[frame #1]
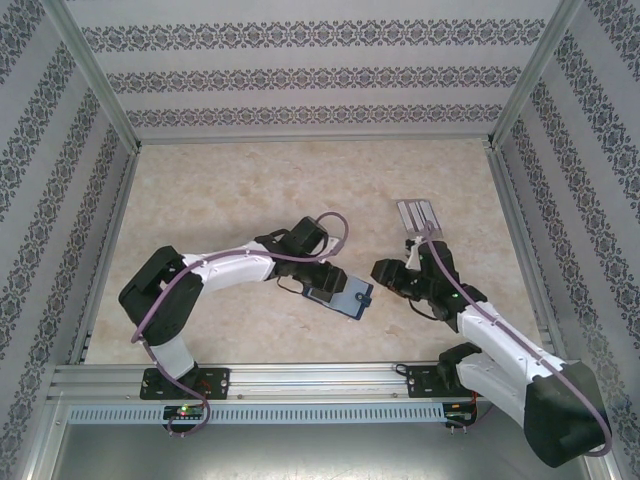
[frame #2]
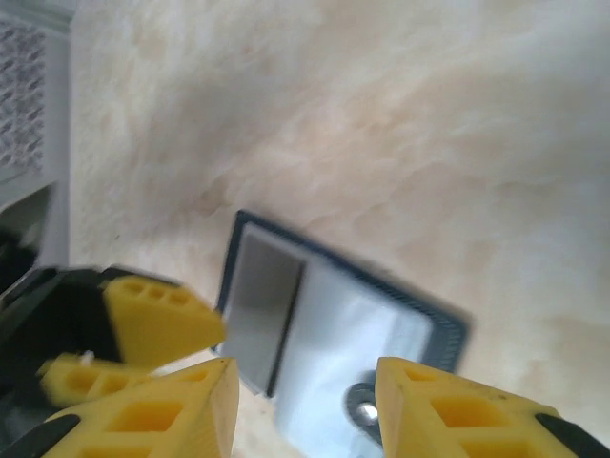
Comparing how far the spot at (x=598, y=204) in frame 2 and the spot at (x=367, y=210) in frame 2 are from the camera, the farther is the spot at (x=367, y=210) in frame 2.
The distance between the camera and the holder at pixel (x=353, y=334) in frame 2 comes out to 17.5 centimetres.
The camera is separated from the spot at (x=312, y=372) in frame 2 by 19.3 centimetres.
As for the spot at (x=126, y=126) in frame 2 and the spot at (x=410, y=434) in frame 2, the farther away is the spot at (x=126, y=126) in frame 2.
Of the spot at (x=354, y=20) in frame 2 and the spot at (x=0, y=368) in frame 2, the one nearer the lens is the spot at (x=0, y=368) in frame 2.
